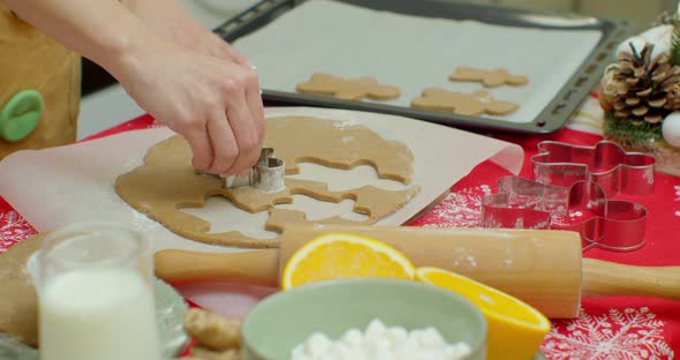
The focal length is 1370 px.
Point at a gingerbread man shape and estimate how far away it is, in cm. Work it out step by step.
Pixel: (348, 88)
Edges: (299, 83), (399, 92)
Size in pixels = √((399 − 299)² + (92 − 83)²) = 100 px
Actual size ≈ 10.2 cm
Depth = focal length × actual size / size in pixels = 1370 × 10.2 / 100 = 139.7 cm
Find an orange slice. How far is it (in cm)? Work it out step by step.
Pixel: (344, 261)
Edges: (286, 263), (406, 257)
Size in pixels = √((406 − 286)² + (263 − 257)²) = 120 px
Actual size ≈ 7.8 cm
Depth = focal length × actual size / size in pixels = 1370 × 7.8 / 120 = 89.0 cm
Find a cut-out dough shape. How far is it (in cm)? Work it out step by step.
Pixel: (288, 145)
Edges: (122, 196), (410, 159)
Size in pixels = √((410 − 122)² + (196 − 159)²) = 290 px
Actual size ≈ 24.5 cm
Depth = focal length × actual size / size in pixels = 1370 × 24.5 / 290 = 115.7 cm
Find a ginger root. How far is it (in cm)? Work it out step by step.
Pixel: (212, 329)
Edges: (184, 319), (240, 340)
Size in pixels = √((240 − 184)² + (340 − 319)²) = 60 px
Actual size ≈ 3.6 cm
Depth = focal length × actual size / size in pixels = 1370 × 3.6 / 60 = 82.2 cm
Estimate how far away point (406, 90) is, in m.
1.416
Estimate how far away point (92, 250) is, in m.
0.837
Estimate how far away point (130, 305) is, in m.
0.805
